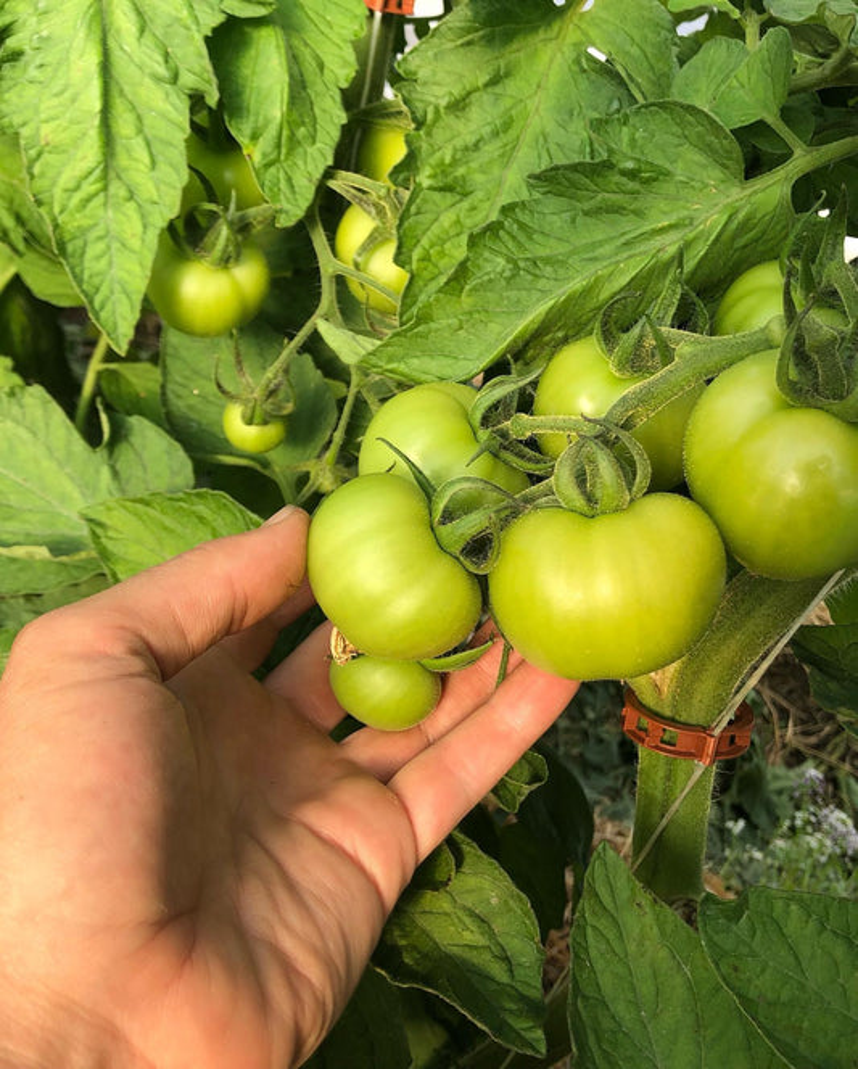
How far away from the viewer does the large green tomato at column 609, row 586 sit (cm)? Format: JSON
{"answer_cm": 32.5}
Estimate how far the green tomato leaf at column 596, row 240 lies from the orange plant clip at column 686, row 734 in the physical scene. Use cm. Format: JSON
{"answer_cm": 14.2}
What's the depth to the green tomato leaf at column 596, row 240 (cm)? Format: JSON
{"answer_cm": 35.7}
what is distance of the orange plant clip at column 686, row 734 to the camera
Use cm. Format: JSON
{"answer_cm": 40.8}
